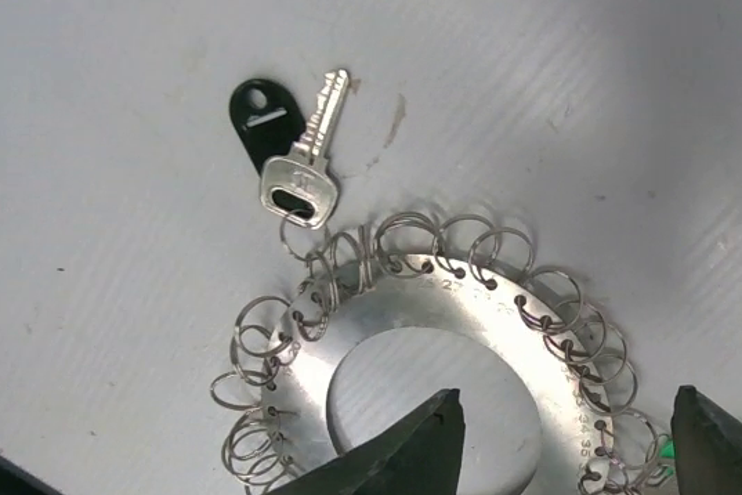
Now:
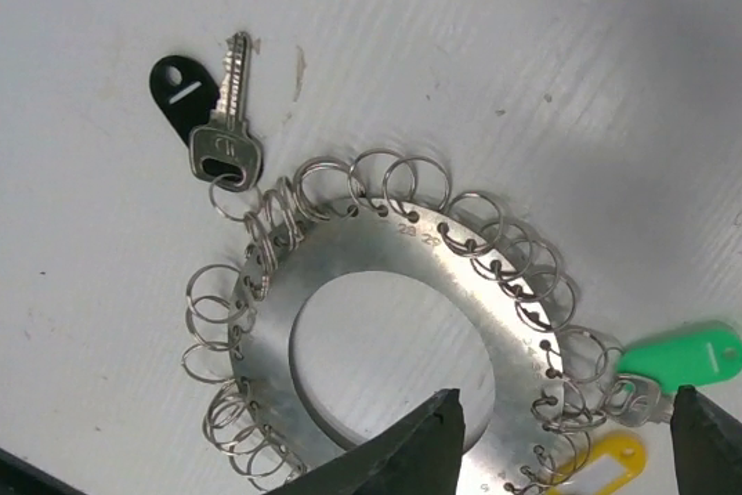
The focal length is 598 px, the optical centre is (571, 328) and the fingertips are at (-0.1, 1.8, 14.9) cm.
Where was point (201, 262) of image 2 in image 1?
[252, 290]
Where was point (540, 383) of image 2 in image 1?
[587, 459]
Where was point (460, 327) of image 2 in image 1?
[515, 394]
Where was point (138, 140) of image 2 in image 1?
[201, 155]
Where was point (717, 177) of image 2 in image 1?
out of view
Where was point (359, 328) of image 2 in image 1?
[407, 379]
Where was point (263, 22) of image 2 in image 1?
[366, 63]
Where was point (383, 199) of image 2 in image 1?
[462, 262]
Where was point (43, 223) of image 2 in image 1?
[71, 219]
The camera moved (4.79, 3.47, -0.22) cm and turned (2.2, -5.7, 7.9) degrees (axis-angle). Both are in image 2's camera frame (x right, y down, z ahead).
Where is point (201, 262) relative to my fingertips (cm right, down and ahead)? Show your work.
In image 1: (252, 290)
Lens distortion: small
With the camera's turn undone = (252, 290) rotated by (-2.2, 5.7, -7.9) degrees = (324, 352)
Disparity in x = 324 - 201 = 123 px
Pixels from centre = 324 - 571 = -247 px
Depth = (focal length * move right - pixels from centre * move ahead) / disparity = (598 * 4.79 - (-247) * (-0.22)) / 123 = (2864.42 - 54.34) / 123 = 2810.08 / 123 = 22.8 cm
Right of the camera ≈ -14.3 cm
Down from the camera ≈ -2.6 cm
From the fingertips = (right, down, depth) - fingertips = (-14.3, -2.6, 22.8) - (-0.1, 1.8, 14.9) = (-14.2, -4.4, 7.9) cm
If I closed now, would that point be between the fingertips? no
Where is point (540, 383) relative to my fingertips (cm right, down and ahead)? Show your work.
In image 1: (587, 459)
Lens distortion: small
With the camera's turn undone = (587, 459) rotated by (-2.2, 5.7, -7.9) degrees = (667, 477)
Disparity in x = 667 - 540 = 127 px
Pixels from centre = 667 - 571 = 96 px
Depth = (focal length * move right - pixels from centre * move ahead) / disparity = (598 * 4.79 - 96 * (-0.22)) / 127 = (2864.42 - (-21.12)) / 127 = 2885.54 / 127 = 22.7 cm
Right of the camera = (x - centre x) * depth / focal length = (540 - 571) * 22.7 / 598 = -1.2 cm
Down from the camera = (y - centre y) * depth / focal length = (383 - 328) * 22.7 / 598 = 2.1 cm
From the fingertips = (right, down, depth) - fingertips = (-1.2, 2.1, 22.7) - (-0.1, 1.8, 14.9) = (-1.1, 0.3, 7.8) cm
If I closed now, would that point be between the fingertips? no
